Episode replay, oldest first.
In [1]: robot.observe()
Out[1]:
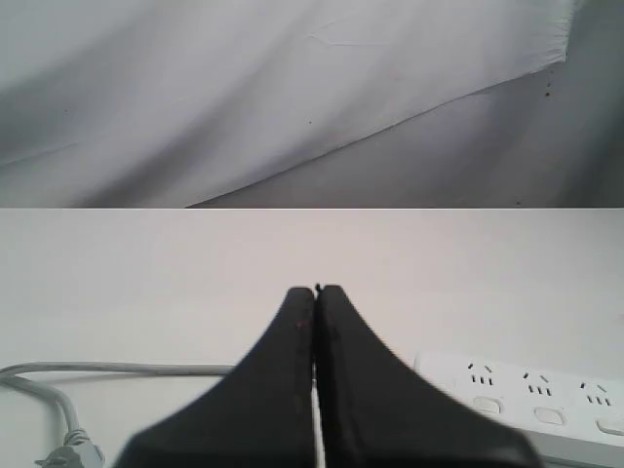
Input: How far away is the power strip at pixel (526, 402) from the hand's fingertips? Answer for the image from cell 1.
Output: 29.7 centimeters
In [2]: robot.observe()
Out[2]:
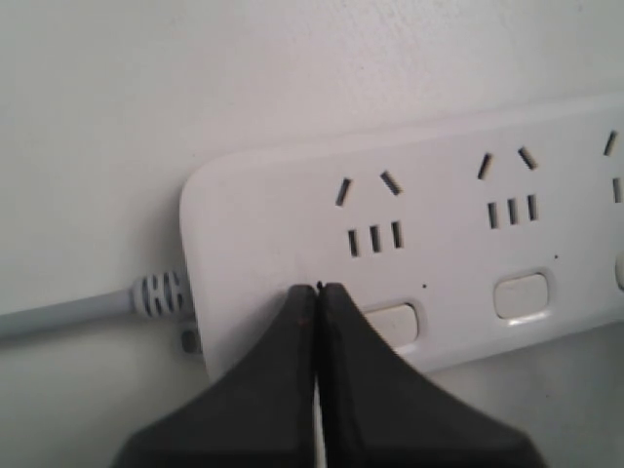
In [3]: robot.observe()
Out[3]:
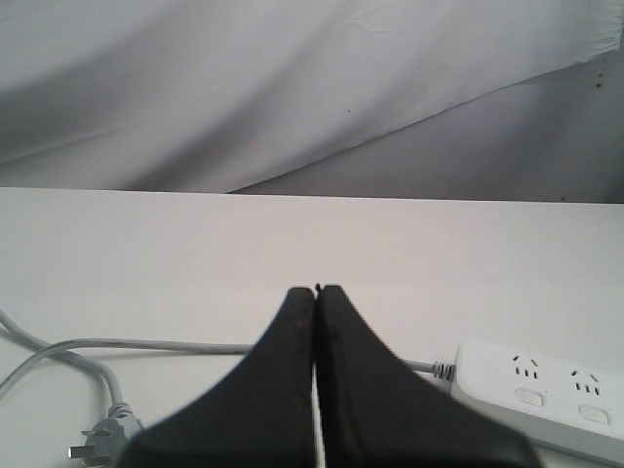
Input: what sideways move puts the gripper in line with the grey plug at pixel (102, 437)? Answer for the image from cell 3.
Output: left 12.3 centimeters
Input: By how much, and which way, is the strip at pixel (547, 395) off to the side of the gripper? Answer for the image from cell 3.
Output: right 16.5 centimeters
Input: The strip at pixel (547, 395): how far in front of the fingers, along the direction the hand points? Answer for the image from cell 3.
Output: 17.4 centimeters
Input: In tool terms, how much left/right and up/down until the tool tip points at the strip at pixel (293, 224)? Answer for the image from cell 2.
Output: left 0.6 centimeters, up 2.5 centimeters
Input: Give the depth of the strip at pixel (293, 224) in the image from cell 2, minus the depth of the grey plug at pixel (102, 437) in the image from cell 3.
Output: -16.0 centimeters
